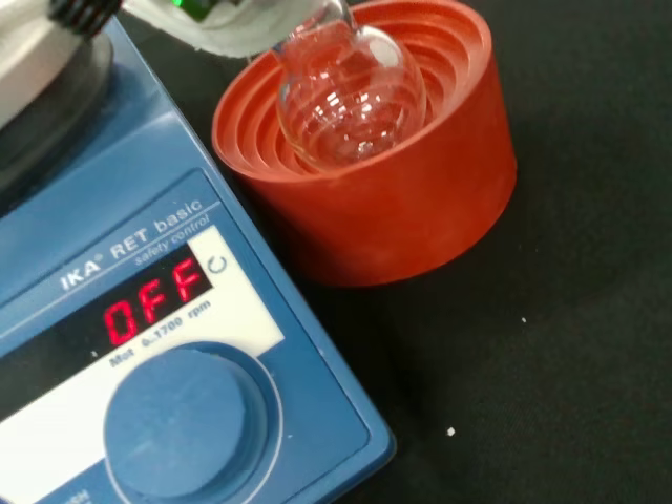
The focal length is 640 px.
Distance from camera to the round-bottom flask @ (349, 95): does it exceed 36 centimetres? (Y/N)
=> N
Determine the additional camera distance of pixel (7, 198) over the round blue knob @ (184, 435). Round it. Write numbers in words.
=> six centimetres
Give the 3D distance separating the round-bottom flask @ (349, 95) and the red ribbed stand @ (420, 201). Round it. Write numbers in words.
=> four centimetres
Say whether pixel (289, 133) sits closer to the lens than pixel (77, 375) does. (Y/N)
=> N
